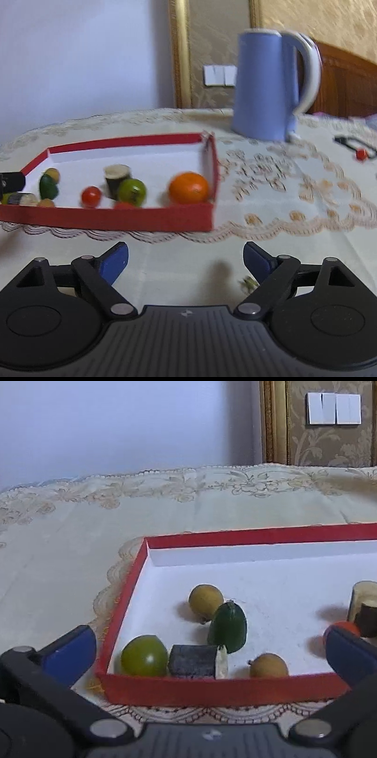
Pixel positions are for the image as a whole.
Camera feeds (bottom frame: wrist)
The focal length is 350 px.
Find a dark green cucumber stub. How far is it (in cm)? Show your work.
Location: (229, 627)
Endpoints: (212, 618), (246, 635)
Size in pixels = sqrt((246 - 212)^2 + (635 - 618)^2) = 38 px
Actual size ≈ 2.7 cm
Depth = focal length * actual size / size in pixels = 350 * 2.7 / 38 = 24.9 cm
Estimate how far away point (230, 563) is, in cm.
35.6
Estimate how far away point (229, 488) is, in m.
0.555
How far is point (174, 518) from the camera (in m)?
0.477
